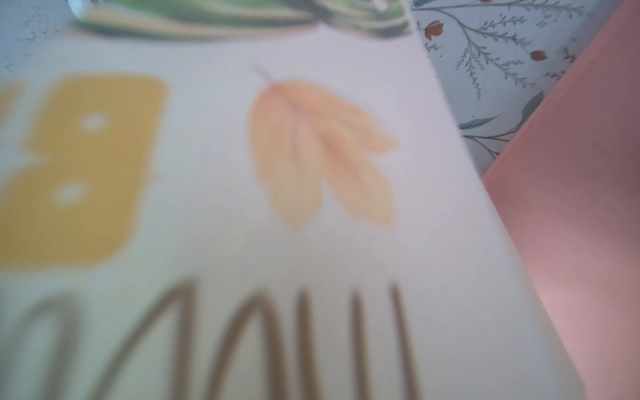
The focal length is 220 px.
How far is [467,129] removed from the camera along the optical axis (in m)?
0.18

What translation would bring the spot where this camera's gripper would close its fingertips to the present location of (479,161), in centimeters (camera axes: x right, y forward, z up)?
(13.1, 8.5, 7.6)

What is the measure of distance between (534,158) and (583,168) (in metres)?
0.03

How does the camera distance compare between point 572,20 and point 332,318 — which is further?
point 572,20

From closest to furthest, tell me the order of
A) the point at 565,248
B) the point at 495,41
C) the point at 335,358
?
1. the point at 335,358
2. the point at 565,248
3. the point at 495,41

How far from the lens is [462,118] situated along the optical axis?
186 millimetres

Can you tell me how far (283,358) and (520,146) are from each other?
0.20 meters

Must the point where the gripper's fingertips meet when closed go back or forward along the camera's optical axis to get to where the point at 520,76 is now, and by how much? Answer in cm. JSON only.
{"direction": "forward", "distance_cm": 7.6}

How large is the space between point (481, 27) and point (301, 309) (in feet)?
0.80

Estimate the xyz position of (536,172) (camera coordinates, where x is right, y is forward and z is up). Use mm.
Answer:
(157, 161, 15)

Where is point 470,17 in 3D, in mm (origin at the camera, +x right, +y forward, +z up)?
(128, 187, 139)

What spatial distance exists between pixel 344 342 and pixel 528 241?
17.2cm

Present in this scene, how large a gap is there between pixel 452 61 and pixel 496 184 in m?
0.10

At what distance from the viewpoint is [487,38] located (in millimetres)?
181

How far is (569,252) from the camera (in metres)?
0.15

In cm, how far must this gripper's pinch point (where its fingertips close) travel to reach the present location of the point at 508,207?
16.6

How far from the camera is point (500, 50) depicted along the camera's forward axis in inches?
6.96

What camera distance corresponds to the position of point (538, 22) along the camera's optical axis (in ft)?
0.55

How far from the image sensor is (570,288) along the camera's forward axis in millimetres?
151

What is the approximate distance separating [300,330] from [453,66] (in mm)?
223

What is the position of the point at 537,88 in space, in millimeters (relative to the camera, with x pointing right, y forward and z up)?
(163, 166, 74)

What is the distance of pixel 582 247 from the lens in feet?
0.49

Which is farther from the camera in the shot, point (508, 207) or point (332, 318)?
point (508, 207)

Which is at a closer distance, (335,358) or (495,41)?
(335,358)

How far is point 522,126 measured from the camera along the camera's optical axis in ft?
0.52

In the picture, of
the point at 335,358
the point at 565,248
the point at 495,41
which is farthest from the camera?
the point at 495,41
